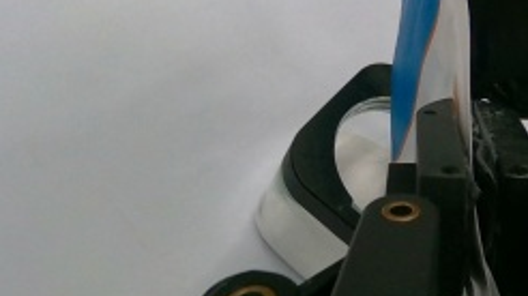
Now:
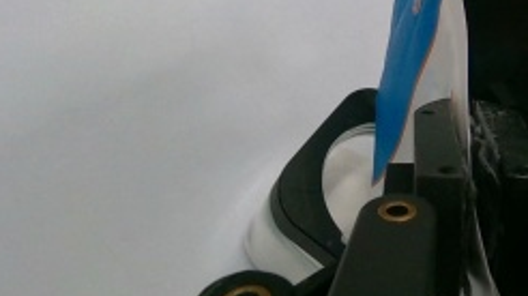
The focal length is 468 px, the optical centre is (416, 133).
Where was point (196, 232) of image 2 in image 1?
[208, 205]
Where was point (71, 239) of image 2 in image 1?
[87, 204]
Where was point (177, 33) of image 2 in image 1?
[195, 13]
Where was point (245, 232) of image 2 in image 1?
[256, 207]
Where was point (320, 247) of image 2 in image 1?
[331, 212]
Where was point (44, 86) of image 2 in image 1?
[66, 58]
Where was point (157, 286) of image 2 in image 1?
[169, 254]
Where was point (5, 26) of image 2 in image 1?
[31, 0]
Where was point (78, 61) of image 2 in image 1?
[99, 35]
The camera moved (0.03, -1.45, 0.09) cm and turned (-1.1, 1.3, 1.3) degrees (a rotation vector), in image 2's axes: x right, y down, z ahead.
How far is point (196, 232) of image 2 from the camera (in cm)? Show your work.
Same point in image 1: (208, 205)
Lens distortion: small
Corrected for the turn = (208, 205) rotated by (1.1, -1.3, -1.3) degrees = (197, 201)
Parallax in y = 201 - 232 = -31 px
Pixels from centre = 201 - 133 = 68 px
Depth = (focal length * move down - pixels from centre * move ahead) / parallax = (468 * (-1.45) - 68 * 0.09) / (-31) = (-678.6 - 6.12) / (-31) = -684.72 / (-31) = 22.1 cm
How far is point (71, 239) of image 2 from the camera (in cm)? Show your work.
Same point in image 1: (87, 204)
Lens distortion: small
Corrected for the turn = (87, 204) rotated by (1.1, -1.3, -1.3) degrees = (73, 204)
Parallax in y = 204 - 239 = -35 px
Pixels from centre = 204 - 133 = 71 px
Depth = (focal length * move down - pixels from centre * move ahead) / parallax = (468 * (-1.45) - 71 * 0.09) / (-35) = (-678.6 - 6.39) / (-35) = -684.99 / (-35) = 19.6 cm
